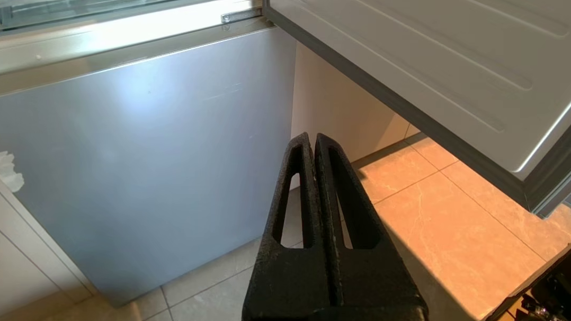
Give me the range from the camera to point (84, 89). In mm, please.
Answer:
Depth: 578 mm.
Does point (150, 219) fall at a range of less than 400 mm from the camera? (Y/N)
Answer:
N.
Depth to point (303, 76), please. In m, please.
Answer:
Close to 0.837 m.
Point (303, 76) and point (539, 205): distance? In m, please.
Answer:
About 0.586 m.
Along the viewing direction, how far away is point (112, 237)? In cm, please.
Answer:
Close to 84.0 cm.
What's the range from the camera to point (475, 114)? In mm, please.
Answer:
Roughly 374 mm from the viewpoint.
